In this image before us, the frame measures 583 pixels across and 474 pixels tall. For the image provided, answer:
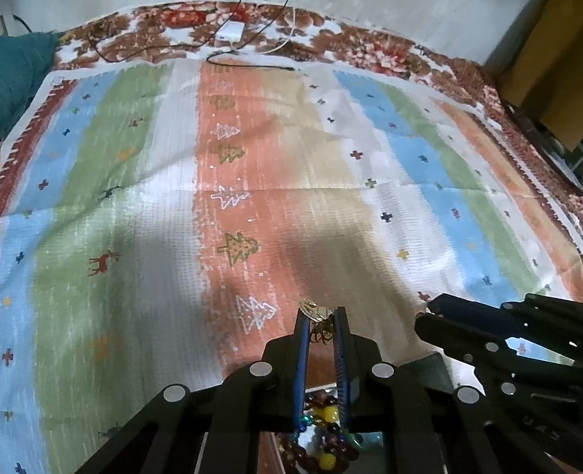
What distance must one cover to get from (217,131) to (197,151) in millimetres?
60

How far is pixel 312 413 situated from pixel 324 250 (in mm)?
166

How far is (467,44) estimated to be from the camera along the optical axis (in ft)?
2.78

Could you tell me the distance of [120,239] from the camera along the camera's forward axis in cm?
24.7

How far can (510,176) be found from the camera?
1.869 ft

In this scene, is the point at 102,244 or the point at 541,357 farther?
the point at 541,357

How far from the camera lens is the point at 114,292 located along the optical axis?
216mm

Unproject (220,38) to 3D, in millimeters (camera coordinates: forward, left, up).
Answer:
(581, 200, 520)

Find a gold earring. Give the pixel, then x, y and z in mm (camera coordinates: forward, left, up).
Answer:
(316, 313), at (115, -10, -33)

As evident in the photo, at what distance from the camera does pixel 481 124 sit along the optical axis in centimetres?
74.3

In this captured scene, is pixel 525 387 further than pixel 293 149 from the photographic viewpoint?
No

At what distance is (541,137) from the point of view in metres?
0.81

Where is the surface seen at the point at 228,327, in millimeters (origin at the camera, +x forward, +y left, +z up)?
(225, 55, -76)

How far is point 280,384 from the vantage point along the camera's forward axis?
0.07 m

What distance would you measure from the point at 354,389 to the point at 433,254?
1.000 ft

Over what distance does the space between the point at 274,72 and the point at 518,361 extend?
2.007 ft

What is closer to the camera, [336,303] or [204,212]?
[336,303]

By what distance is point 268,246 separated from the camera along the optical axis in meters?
0.28
